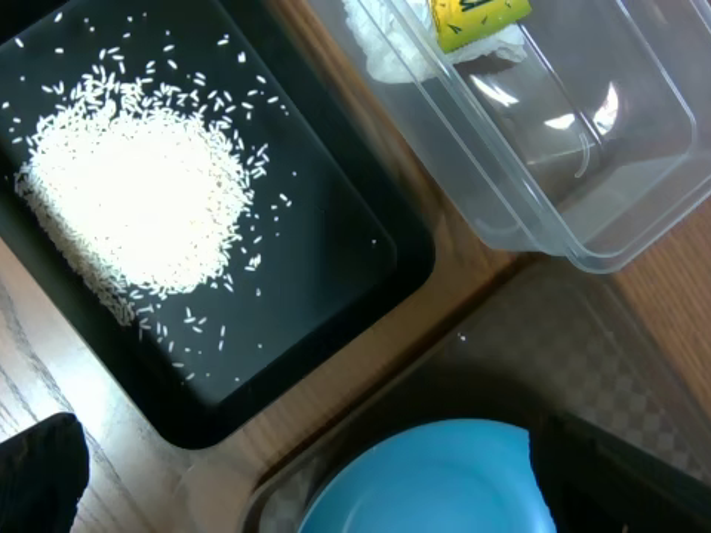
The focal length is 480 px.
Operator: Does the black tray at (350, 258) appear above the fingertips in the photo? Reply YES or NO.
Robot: YES.
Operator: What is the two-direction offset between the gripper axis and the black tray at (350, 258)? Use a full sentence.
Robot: To center the black tray at (350, 258) on the tool axis, the gripper moves 2.8cm right and 5.8cm down.
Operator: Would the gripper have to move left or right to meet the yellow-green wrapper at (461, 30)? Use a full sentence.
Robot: To bring the tool in line with the yellow-green wrapper at (461, 30), nudge it right.
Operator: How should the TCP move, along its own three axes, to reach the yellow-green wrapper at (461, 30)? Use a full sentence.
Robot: Using the gripper's own axes, the move from the fingertips to the yellow-green wrapper at (461, 30) is 8.9cm right, 7.4cm up and 23.7cm forward.
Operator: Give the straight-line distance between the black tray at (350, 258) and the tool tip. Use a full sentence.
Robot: From the fingertips, the distance to the black tray at (350, 258) comes to 21.9cm.
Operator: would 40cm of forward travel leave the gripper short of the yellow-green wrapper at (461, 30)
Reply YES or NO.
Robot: NO.
